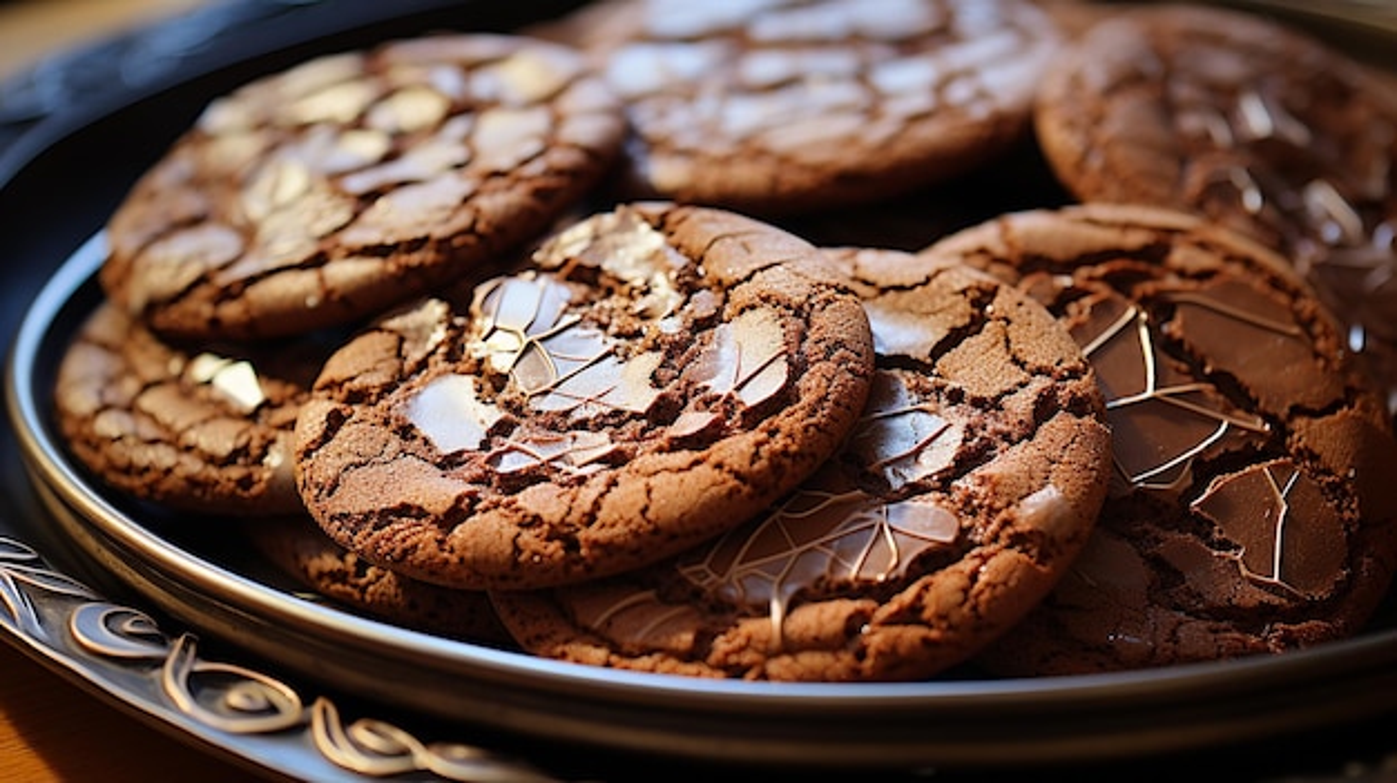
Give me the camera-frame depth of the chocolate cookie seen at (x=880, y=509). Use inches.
11.3 inches
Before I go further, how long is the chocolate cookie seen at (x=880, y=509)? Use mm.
82 millimetres
